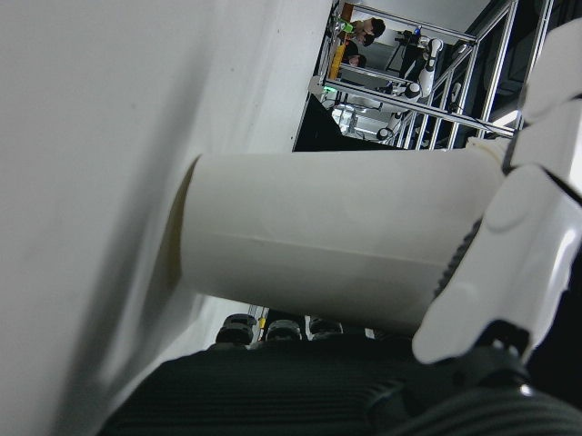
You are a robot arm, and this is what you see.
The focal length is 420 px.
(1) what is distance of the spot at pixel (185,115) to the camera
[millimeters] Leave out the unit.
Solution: 129
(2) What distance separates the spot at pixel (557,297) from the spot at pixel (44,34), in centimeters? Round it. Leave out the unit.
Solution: 9
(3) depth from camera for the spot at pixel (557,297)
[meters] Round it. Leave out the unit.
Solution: 0.07
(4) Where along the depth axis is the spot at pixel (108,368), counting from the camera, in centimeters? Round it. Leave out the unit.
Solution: 12
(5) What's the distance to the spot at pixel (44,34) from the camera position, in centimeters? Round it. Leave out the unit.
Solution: 6
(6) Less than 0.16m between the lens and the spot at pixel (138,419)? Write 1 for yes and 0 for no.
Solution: 1
